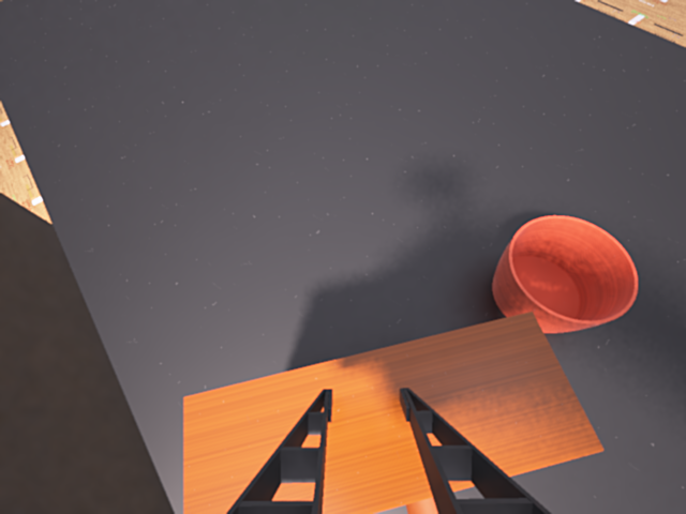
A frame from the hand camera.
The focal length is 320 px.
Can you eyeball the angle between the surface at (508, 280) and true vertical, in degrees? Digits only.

3

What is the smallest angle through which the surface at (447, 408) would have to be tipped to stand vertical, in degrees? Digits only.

90

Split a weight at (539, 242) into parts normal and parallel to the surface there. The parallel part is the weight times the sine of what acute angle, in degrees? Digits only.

81

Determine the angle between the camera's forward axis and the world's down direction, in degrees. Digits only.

27

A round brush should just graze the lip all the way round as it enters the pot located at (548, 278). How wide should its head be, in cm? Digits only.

11

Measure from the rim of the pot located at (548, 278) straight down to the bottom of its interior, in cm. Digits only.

7

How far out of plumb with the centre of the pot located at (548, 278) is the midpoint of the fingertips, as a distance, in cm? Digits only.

24

